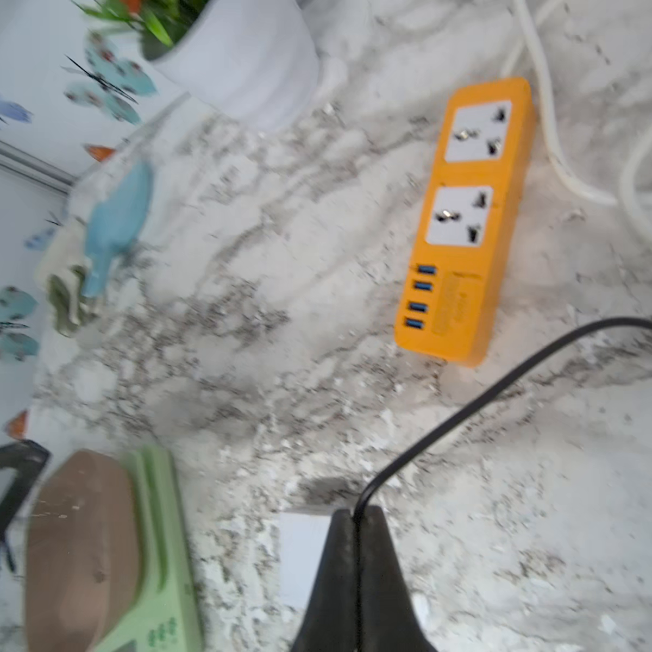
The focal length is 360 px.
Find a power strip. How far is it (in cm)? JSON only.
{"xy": [448, 304], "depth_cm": 20.4}
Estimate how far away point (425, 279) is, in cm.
21.6
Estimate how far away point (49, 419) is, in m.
0.523
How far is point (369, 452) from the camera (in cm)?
24.6
